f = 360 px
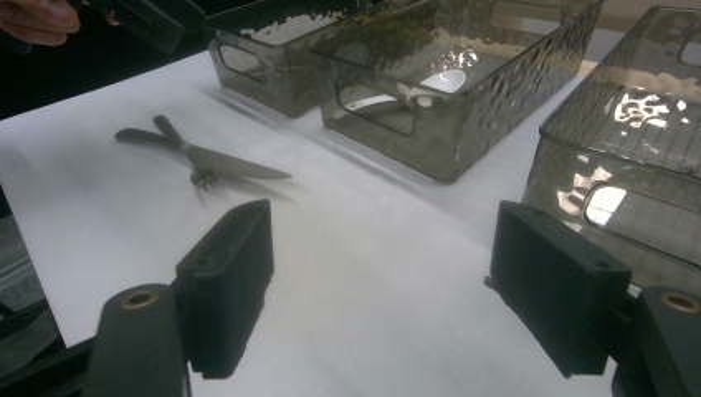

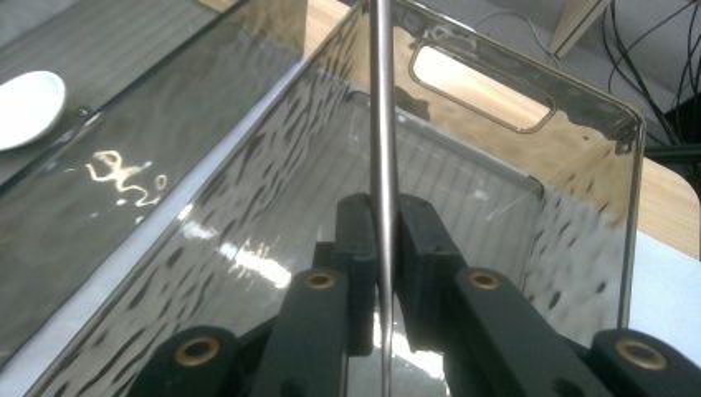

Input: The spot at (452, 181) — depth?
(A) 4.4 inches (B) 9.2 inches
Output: B
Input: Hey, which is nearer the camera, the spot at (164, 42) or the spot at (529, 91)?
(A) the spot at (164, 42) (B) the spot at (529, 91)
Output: B
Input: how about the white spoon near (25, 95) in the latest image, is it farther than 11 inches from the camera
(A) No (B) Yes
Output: A
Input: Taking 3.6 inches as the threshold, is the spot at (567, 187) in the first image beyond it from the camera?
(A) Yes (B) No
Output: A
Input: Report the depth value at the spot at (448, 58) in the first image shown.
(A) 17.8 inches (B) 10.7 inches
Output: A
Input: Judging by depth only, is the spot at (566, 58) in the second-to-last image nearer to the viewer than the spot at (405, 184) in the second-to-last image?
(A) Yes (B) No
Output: B
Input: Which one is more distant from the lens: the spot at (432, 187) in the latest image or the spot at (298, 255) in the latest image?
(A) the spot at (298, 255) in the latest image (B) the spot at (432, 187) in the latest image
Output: B
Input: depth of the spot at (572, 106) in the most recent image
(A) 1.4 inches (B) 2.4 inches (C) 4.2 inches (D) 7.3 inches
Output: D
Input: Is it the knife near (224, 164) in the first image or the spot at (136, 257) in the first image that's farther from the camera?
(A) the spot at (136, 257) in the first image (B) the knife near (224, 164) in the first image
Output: B
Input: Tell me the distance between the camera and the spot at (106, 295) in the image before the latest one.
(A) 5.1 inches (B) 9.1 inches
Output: B
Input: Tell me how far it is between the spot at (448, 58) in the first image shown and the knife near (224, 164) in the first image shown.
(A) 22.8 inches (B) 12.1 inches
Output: B
